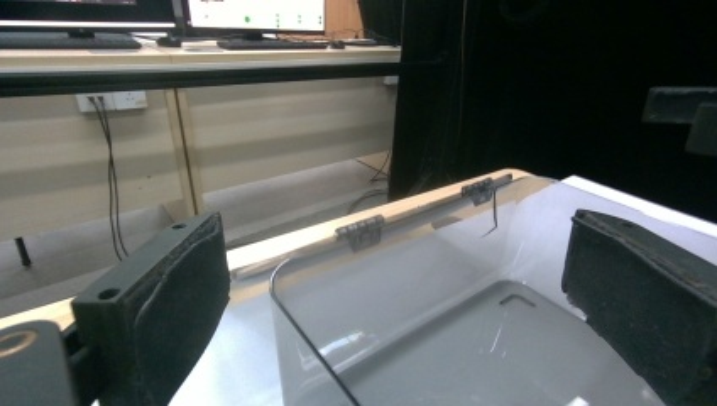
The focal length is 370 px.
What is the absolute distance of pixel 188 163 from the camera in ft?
4.22

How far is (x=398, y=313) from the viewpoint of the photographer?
25.3 centimetres

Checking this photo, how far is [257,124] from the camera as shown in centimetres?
139.1

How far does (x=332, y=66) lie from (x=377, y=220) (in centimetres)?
94.7

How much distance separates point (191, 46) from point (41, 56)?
49.2cm

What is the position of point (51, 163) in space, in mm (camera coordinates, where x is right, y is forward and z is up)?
(-873, 1036, 112)

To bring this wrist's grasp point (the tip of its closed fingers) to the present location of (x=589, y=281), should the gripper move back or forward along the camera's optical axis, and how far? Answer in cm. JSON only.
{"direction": "back", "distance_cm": 2.6}

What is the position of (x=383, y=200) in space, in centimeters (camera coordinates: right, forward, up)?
(13.3, 191.7, 1.1)

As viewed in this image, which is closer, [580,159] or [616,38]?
[616,38]

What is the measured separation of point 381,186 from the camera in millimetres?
2084

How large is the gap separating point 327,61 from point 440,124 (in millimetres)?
517

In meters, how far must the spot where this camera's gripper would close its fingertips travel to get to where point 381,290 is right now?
0.12

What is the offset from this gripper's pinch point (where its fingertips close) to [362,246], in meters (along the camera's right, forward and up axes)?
(-0.008, 0.088, -0.017)

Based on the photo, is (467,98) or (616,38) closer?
(616,38)

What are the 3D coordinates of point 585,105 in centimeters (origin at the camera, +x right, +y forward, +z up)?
(70.3, 111.9, 29.8)

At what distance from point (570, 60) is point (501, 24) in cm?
28.4

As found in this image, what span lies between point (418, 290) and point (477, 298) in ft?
0.23

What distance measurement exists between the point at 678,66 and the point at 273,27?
1.39m

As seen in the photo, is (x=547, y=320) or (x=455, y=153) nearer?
(x=547, y=320)

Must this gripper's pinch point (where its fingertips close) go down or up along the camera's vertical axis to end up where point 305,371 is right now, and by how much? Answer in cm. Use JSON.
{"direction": "down", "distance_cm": 5.8}

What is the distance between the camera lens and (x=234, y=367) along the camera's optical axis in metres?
0.23

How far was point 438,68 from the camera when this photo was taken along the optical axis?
128.7 centimetres

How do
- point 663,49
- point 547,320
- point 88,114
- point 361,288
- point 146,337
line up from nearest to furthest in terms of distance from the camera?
point 146,337 → point 361,288 → point 547,320 → point 663,49 → point 88,114

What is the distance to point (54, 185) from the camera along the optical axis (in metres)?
1.06

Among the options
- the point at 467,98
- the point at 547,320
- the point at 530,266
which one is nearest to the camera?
the point at 547,320

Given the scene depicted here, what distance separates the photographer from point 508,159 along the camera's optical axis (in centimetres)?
139.7

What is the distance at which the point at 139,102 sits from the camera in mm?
1100
